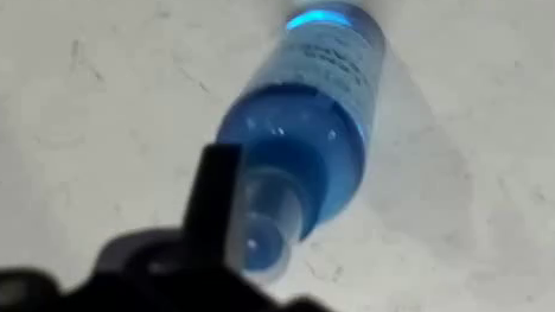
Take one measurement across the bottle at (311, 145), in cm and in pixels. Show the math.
Physical size: about 4.4 cm
Opposite edges: (239, 98), (362, 178)
Size in pixels = sqrt((362 - 239)^2 + (178 - 98)^2) = 147 px
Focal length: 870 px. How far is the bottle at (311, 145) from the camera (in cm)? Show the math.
Distance = focal length * physical size / size in pixels = 870 * 4.4 / 147 = 26.0 cm
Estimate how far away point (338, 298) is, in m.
0.43
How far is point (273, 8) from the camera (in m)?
0.40
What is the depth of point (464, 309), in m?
0.43
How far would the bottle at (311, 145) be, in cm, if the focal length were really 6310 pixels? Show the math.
Distance = focal length * physical size / size in pixels = 6310 * 4.4 / 147 = 188.9 cm
